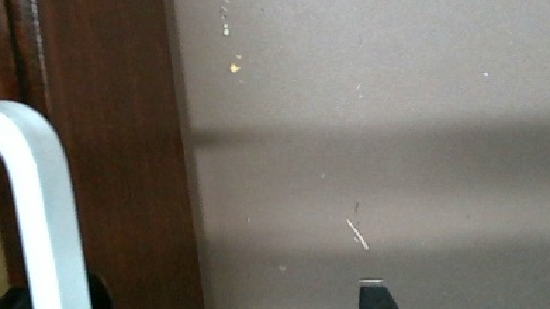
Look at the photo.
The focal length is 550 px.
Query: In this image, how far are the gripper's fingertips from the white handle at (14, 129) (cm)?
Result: About 7.7 centimetres
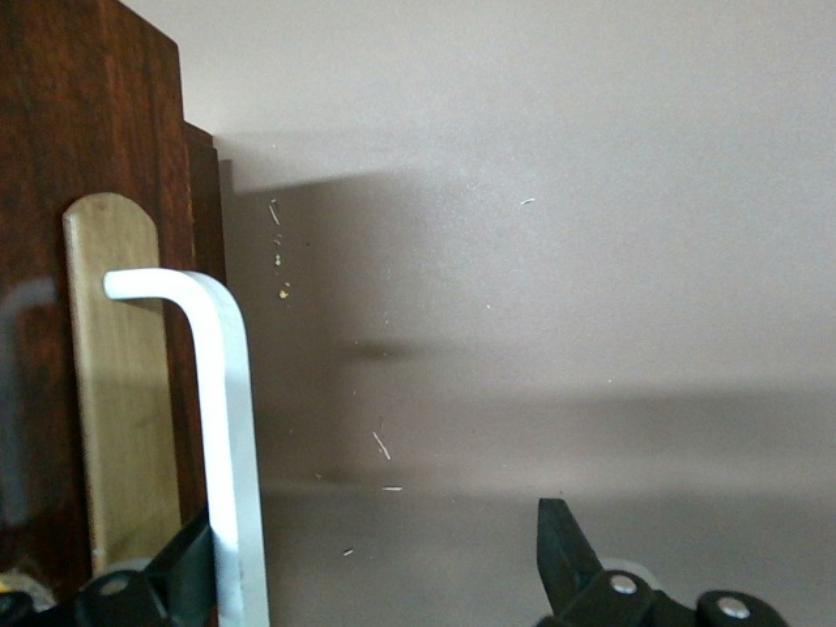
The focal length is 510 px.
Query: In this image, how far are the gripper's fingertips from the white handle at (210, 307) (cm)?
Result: About 8.6 centimetres
